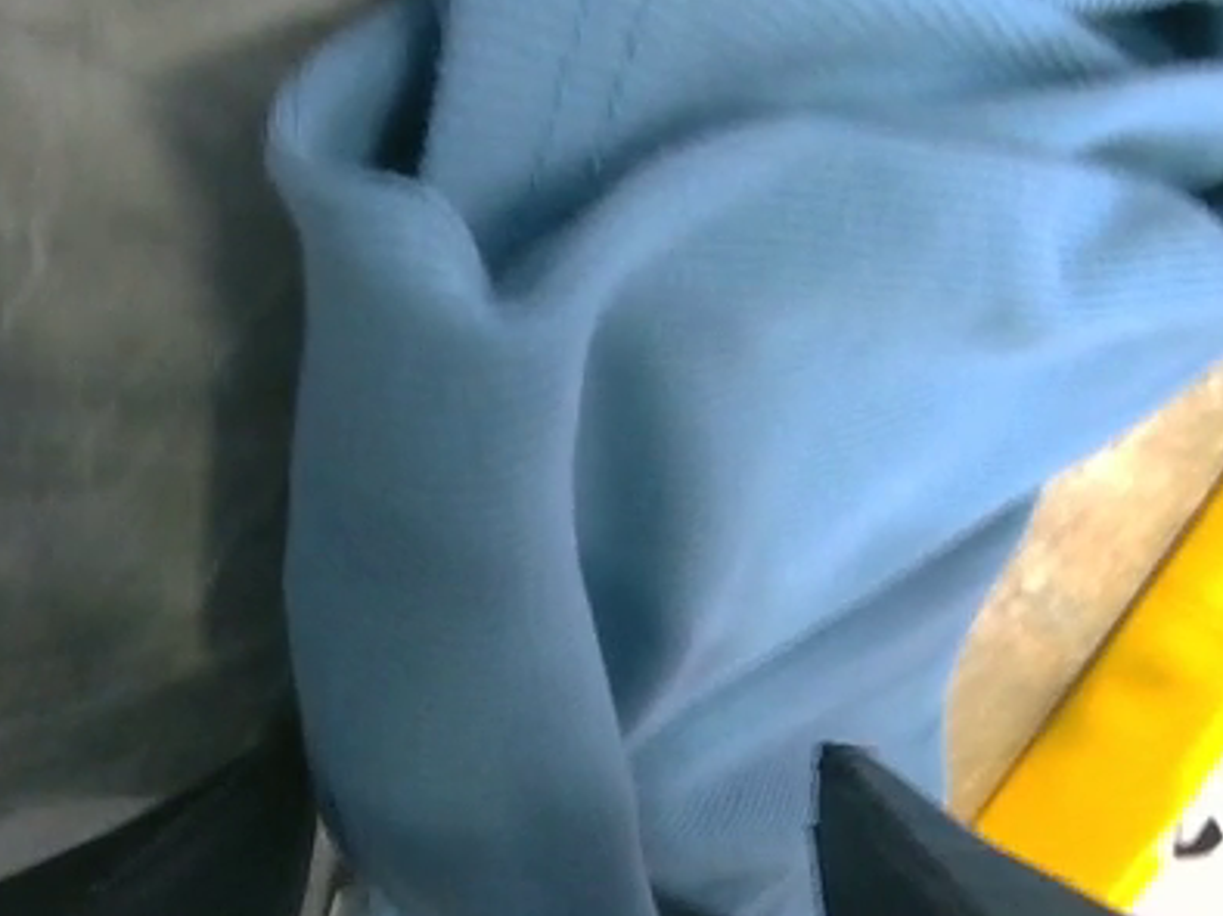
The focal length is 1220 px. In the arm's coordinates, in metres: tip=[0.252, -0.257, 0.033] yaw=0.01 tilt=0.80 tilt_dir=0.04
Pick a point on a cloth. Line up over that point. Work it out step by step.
Cloth: pixel (746, 237)
Going straight down, the gripper lands at: (435, 656)
Offset right in the image ≈ 0.028 m
Offset up in the image ≈ 0.059 m
Image right, in the arm's axes = (cos(yaw), sin(yaw)) = (cos(0.01), sin(0.01)) = (1.000, 0.010)
Image up, in the arm's axes = (-sin(yaw), cos(yaw)) = (-0.010, 1.000)
Move = offset right × image right + offset up × image up = 0.028 × (1.000, 0.010) + 0.059 × (-0.010, 1.000) = (0.027, 0.059) m
New position = tip + move = (0.252, -0.257) + (0.027, 0.059) = (0.279, -0.198) m
Length of the move = √(0.027² + 0.059²) = 0.065 m
Lined up to begin with (within 0.02 m)? 0.065 ≥ 0.02, so no
